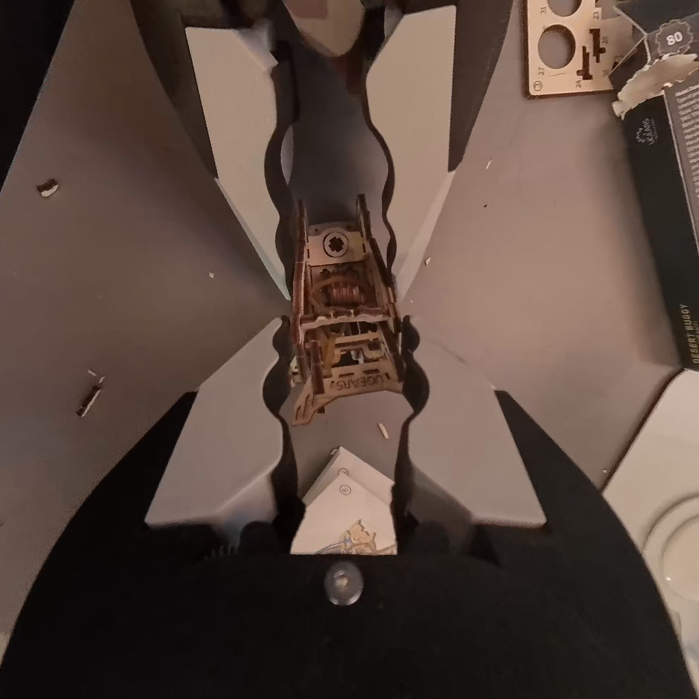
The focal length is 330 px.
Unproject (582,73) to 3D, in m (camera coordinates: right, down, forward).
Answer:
(0.127, -0.150, 0.184)

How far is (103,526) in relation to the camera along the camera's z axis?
0.195ft

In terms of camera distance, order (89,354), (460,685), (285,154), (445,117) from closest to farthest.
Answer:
(460,685) < (445,117) < (285,154) < (89,354)

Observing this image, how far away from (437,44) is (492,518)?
11.8 centimetres

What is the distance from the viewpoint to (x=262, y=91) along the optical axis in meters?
0.102

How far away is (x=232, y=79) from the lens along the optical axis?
0.101 metres

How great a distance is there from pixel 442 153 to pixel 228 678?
13.2cm

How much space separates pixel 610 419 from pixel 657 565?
10.6 centimetres

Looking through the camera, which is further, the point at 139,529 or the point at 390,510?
the point at 390,510

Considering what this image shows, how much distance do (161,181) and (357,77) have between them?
0.364 feet

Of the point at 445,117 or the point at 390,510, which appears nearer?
the point at 445,117

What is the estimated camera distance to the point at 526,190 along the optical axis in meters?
0.193

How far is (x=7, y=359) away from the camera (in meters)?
0.180

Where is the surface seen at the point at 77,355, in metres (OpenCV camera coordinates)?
(-0.151, 0.003, 0.184)

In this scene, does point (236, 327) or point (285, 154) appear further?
point (236, 327)

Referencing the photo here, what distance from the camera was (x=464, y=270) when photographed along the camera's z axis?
0.196 m

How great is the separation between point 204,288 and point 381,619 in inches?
7.02

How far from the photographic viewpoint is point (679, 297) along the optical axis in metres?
0.198

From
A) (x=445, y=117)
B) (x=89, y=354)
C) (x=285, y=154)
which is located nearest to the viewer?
(x=445, y=117)

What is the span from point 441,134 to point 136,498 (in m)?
0.126

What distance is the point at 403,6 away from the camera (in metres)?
0.091

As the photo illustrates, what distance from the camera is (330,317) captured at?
0.454 ft

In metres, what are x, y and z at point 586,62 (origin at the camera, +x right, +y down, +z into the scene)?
(0.128, -0.156, 0.183)
